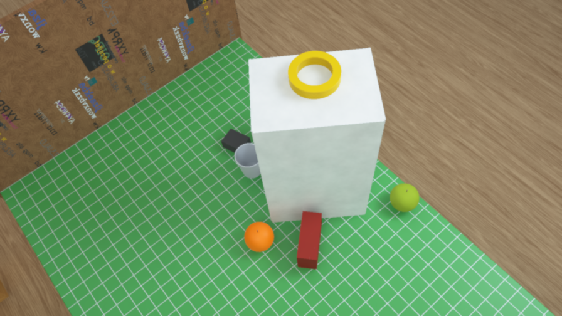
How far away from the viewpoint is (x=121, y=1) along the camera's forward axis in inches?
51.18

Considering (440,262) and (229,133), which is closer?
(440,262)

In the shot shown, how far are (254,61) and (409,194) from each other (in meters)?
0.57

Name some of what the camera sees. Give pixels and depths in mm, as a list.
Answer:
- cup [248, 159]: 1433 mm
- block [309, 240]: 1228 mm

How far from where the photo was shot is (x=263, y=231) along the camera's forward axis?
49.54 inches

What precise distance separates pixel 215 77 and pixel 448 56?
1.68 m

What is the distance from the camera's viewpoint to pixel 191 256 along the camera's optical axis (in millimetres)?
1313

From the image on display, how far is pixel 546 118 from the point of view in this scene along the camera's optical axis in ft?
8.22

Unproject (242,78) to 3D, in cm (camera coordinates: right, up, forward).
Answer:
(-13.2, 27.4, 162.2)

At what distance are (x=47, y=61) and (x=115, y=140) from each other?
34.0 cm

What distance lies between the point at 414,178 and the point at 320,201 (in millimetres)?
1273

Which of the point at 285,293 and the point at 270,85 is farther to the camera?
the point at 285,293

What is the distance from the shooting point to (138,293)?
127.1cm

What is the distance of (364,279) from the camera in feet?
4.09

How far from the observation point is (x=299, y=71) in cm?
101.4

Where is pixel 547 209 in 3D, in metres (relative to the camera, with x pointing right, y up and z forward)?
(1.268, -0.247, 2.252)

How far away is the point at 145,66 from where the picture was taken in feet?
4.97

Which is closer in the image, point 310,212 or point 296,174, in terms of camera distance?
point 296,174
